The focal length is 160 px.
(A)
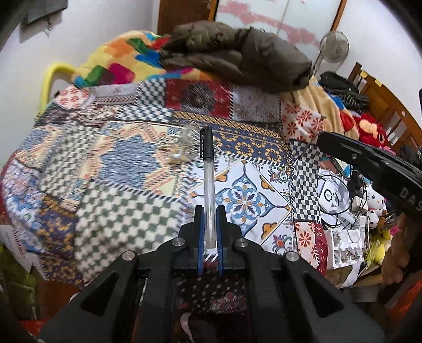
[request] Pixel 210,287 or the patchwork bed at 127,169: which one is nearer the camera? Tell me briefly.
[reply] The nearer one is pixel 210,287.
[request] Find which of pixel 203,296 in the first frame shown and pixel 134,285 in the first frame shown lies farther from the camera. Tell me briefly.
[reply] Farther: pixel 203,296 in the first frame shown
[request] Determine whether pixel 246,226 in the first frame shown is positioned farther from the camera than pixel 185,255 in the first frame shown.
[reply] Yes
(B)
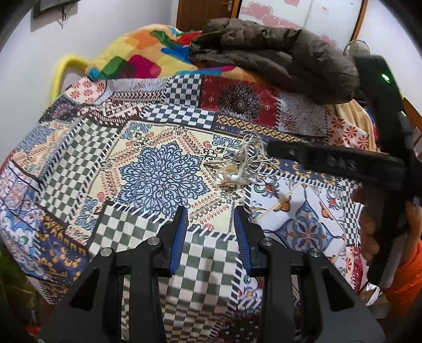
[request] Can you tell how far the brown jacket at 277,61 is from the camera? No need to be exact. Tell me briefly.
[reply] Roughly 31 cm from the viewpoint.
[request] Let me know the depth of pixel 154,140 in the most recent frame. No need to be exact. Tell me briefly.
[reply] Maybe 27 cm.
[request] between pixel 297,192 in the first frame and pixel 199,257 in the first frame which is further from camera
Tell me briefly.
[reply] I think pixel 297,192 in the first frame.
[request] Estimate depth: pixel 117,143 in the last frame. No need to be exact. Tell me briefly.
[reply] It's roughly 25 cm from the lens.
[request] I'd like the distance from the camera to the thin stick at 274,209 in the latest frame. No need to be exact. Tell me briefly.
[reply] Around 22 cm.
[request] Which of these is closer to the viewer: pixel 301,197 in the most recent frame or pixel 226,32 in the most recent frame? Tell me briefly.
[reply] Pixel 301,197 in the most recent frame is nearer the lens.
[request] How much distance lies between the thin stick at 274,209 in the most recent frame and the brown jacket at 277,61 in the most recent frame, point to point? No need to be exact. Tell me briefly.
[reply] About 35 cm.
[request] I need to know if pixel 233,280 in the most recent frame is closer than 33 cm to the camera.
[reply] Yes
